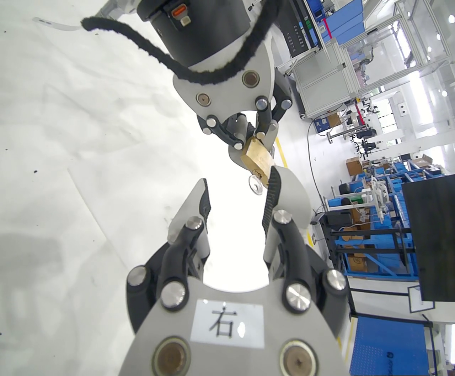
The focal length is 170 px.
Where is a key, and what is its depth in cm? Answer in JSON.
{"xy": [255, 186], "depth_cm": 37.8}
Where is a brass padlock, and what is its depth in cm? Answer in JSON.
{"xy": [258, 160], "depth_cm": 15.7}
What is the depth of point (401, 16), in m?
2.023
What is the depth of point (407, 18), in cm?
201.5
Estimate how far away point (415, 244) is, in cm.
153.5
